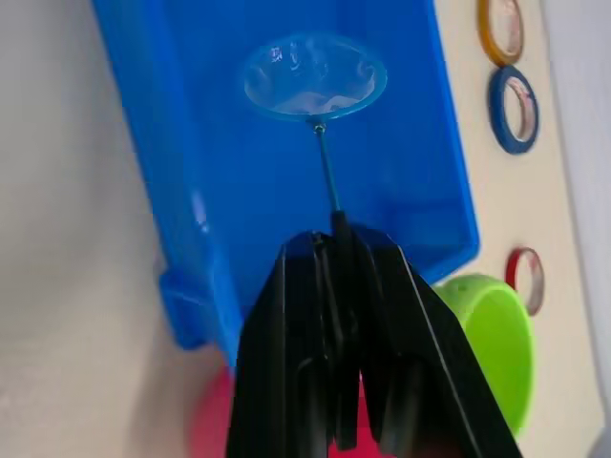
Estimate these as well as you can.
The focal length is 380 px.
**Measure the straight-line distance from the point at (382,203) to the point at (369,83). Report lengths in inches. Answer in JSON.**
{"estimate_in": 4.5}

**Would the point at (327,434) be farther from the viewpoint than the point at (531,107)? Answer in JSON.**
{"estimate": false}

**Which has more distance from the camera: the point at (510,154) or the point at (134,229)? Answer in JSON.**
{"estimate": "point at (510,154)"}

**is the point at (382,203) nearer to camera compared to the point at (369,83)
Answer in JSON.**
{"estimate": false}

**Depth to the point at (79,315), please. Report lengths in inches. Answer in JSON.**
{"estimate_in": 7.0}

